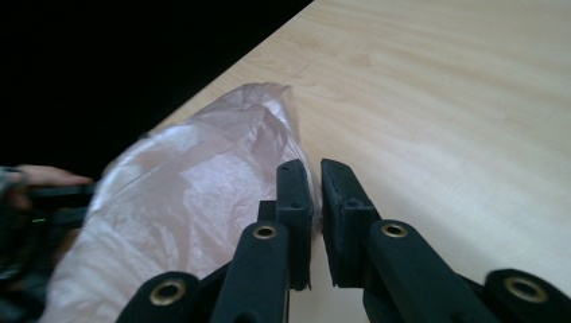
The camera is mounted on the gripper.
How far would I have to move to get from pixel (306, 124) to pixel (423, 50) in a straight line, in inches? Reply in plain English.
The actual distance between pixel (306, 124) and pixel (423, 50) is close to 6.6 inches.
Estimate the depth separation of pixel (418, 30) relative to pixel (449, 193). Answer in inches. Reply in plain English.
In this image, pixel (418, 30) is behind pixel (449, 193) by roughly 5.4 inches.
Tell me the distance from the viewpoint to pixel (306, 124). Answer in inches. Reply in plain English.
Pixel (306, 124) has a depth from the camera of 14.5 inches.
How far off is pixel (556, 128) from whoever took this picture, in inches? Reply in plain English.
Relative to the camera, pixel (556, 128) sits at a depth of 9.4 inches.
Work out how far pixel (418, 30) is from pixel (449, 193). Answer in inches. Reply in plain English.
The real-world distance between pixel (418, 30) and pixel (449, 193) is approximately 9.6 inches.
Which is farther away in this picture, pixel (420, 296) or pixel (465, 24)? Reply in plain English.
For pixel (420, 296) versus pixel (465, 24), the deeper object is pixel (465, 24).
